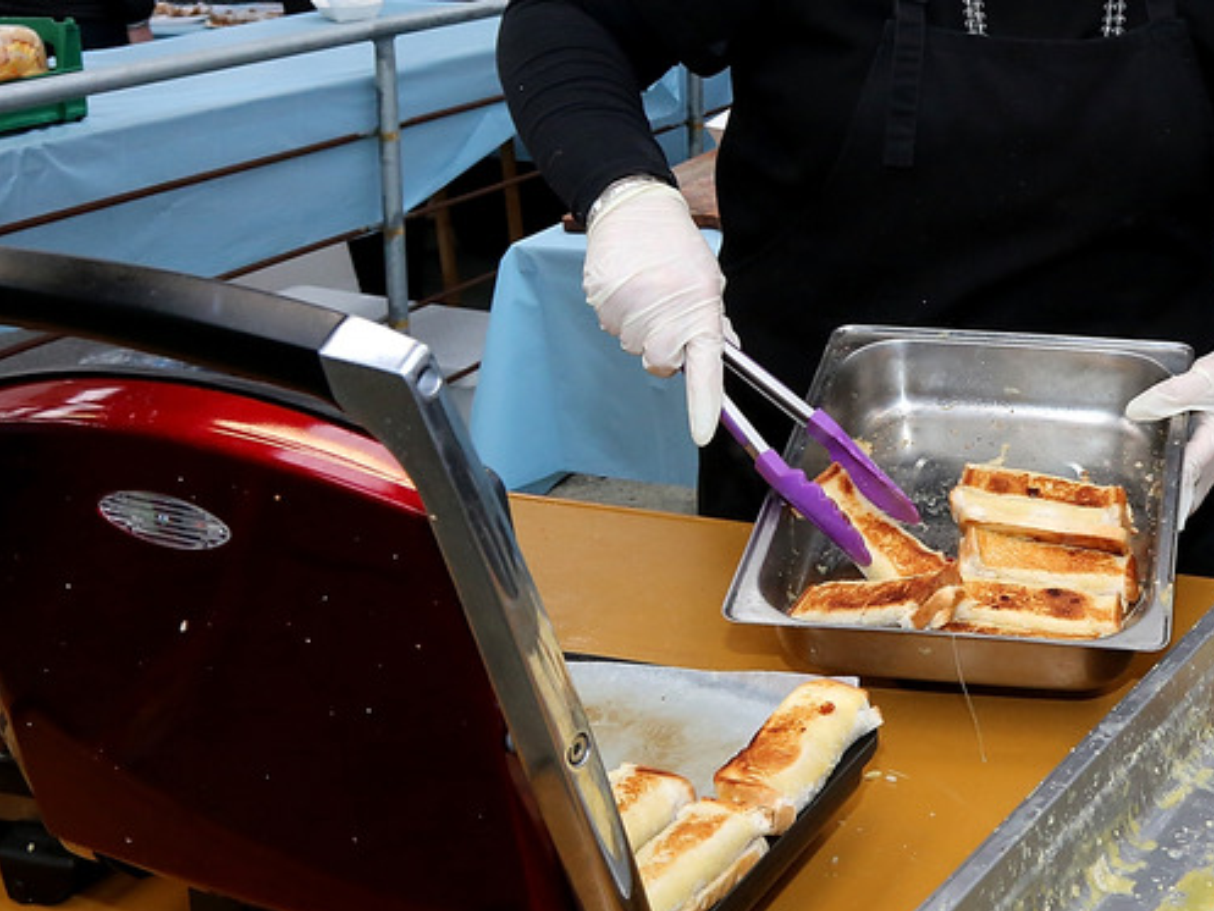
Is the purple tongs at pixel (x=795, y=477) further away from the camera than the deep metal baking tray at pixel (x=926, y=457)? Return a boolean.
False

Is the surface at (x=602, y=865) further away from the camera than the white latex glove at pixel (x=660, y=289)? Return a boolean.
False

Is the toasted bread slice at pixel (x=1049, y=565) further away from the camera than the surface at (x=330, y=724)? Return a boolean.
True

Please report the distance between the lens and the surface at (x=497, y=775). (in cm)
90.5 centimeters from the camera.

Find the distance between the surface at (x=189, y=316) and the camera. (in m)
About 0.809 meters.

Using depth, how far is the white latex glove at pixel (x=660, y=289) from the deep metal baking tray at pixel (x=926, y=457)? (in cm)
22.1 centimeters

